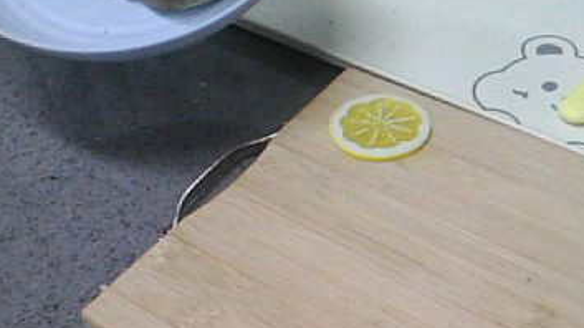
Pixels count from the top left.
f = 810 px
[request] To find the tray @ (x=495, y=10) in a copy of this photo flipped top-to-bottom, should you look on the right or left?
[reply] right
[request] Suppose a robot drags the tray @ (x=495, y=10) a little to the right. Relative to the image, is that toward the centre or away from the centre?
[reply] away from the centre
